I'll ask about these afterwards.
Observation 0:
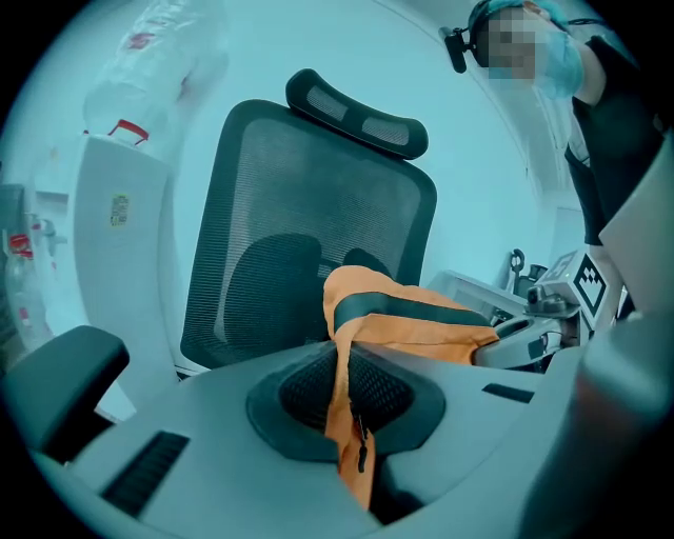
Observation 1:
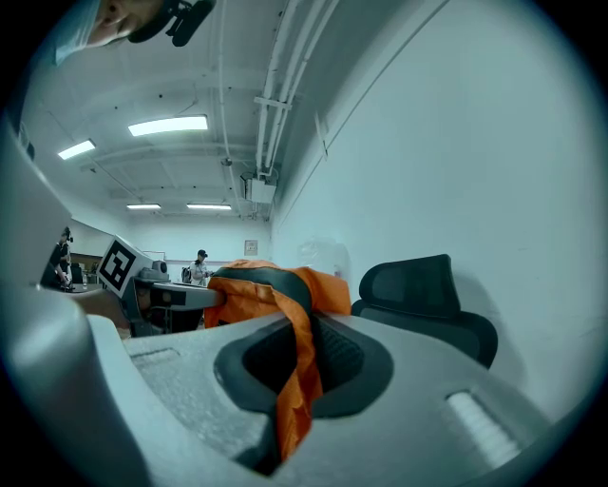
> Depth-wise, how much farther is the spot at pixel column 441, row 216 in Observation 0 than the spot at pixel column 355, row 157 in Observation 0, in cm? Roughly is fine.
31 centimetres
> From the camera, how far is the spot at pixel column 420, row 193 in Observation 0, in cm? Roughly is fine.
39 centimetres
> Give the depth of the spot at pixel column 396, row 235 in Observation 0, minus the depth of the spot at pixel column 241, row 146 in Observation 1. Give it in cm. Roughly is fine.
-214 centimetres
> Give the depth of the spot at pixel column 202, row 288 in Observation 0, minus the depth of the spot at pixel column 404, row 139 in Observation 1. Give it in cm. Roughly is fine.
-28 centimetres
